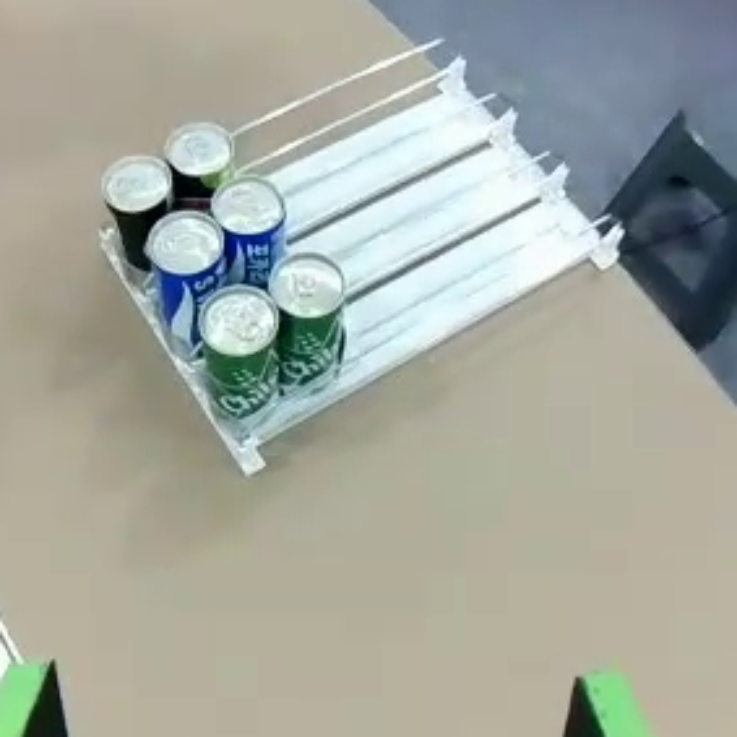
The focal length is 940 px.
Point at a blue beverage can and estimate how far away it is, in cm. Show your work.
Pixel: (186, 243)
Endpoints: (154, 283), (222, 283)
Size in the image = 222 - 154 = 68 px
Actual size: about 4.7 cm
Distance = focal length * actual size / size in the image = 940 * 4.7 / 68 = 65.0 cm
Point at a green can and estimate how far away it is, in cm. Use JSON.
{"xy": [308, 282], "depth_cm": 61.7}
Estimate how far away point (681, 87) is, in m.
2.01
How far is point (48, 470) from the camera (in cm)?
71.3
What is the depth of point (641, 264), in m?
1.80
